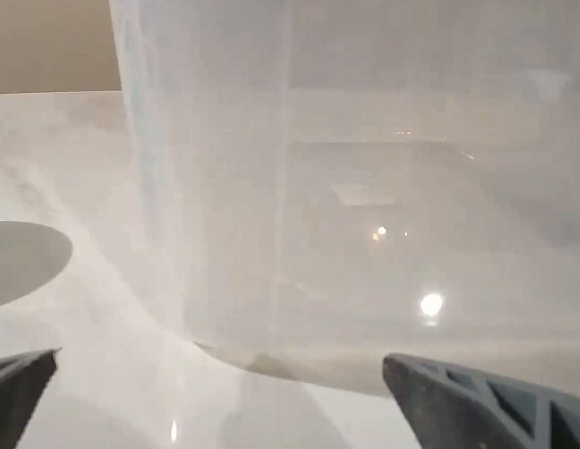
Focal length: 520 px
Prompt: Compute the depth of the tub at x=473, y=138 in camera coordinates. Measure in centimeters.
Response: 16.1

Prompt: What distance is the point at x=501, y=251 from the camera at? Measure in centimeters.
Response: 18.2

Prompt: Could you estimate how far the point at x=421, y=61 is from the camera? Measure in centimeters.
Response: 14.8

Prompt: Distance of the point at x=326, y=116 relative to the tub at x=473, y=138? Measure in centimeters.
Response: 4.6

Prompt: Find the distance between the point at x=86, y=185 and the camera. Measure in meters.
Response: 0.375

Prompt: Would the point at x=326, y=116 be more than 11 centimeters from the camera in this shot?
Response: yes

